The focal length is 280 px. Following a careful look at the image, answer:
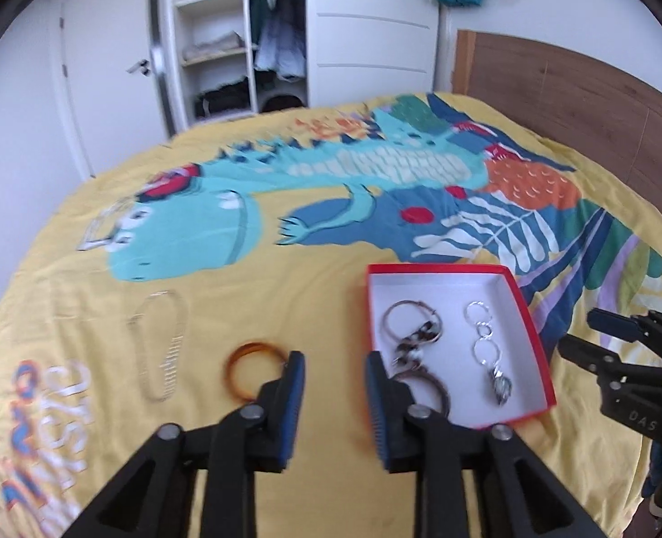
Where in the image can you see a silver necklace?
[160,343]

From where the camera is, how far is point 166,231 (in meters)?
0.47

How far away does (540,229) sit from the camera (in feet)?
1.43

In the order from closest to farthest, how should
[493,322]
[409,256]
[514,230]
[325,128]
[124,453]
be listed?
[124,453]
[493,322]
[409,256]
[514,230]
[325,128]

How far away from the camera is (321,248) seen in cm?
41.1

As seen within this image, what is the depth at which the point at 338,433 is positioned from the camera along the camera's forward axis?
233 millimetres

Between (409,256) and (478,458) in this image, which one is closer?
(478,458)

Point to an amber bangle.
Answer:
(250,370)

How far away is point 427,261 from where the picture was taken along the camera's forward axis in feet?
1.22

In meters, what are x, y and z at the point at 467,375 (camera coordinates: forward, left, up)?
(0.269, -0.154, -0.118)

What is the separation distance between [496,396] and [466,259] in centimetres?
20.4

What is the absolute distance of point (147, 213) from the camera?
51.8 centimetres

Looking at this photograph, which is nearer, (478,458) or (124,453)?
(478,458)

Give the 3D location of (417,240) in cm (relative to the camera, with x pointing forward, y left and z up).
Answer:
(42.2, -13.6, 4.5)

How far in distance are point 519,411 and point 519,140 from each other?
76.0cm

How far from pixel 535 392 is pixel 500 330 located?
9.7cm

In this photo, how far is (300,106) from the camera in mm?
1606

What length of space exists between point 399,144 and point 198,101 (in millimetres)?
1237

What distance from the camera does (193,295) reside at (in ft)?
1.15
